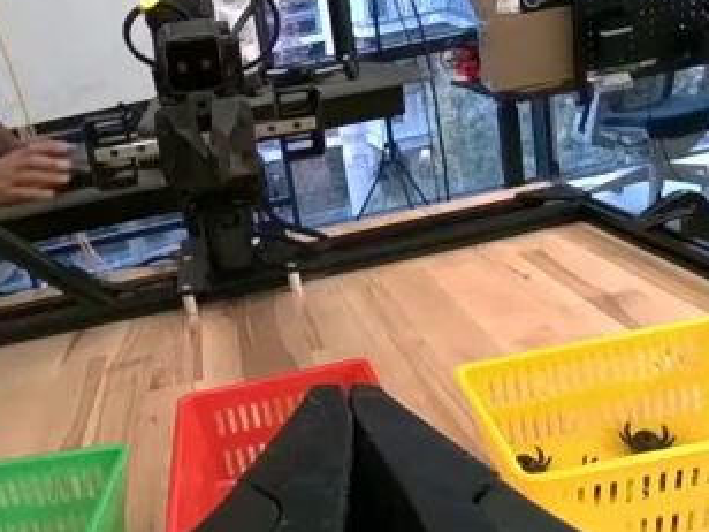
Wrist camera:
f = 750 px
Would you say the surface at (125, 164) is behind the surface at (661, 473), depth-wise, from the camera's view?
yes
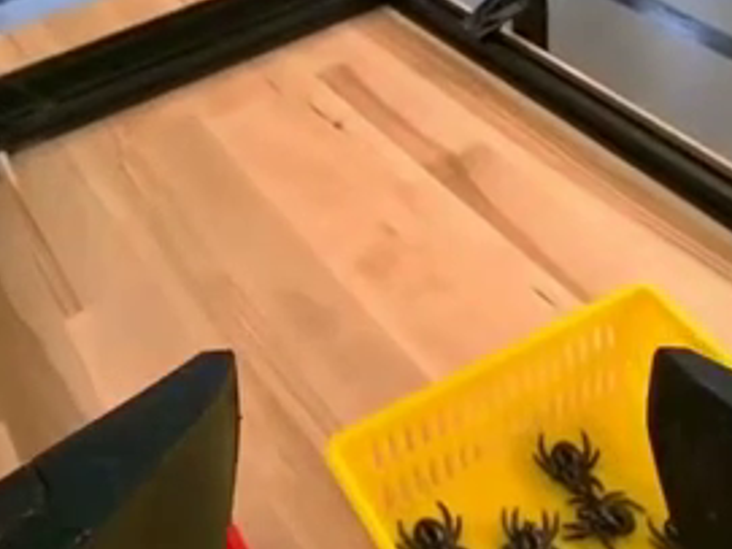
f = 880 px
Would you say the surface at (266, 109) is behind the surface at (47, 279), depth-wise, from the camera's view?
yes
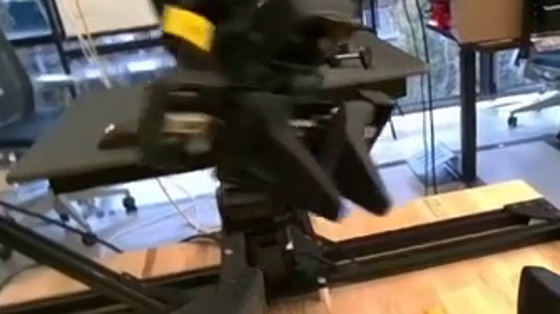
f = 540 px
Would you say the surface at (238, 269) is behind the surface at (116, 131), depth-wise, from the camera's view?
no
